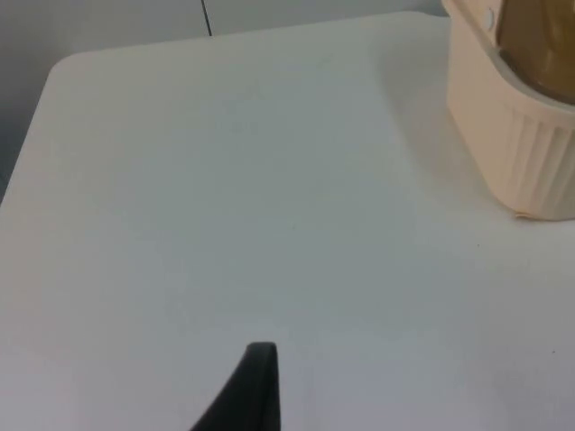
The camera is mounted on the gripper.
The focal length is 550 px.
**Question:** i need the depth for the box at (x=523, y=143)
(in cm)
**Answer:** Its depth is about 44.1 cm.

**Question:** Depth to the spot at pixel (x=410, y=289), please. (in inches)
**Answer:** Close to 17.7 in.

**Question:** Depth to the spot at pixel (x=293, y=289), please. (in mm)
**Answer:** Roughly 459 mm from the viewpoint.

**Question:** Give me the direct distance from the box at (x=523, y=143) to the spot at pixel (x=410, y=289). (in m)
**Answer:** About 0.146 m.

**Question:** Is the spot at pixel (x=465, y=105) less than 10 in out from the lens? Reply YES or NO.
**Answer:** NO

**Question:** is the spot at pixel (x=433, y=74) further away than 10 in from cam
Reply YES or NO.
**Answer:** YES

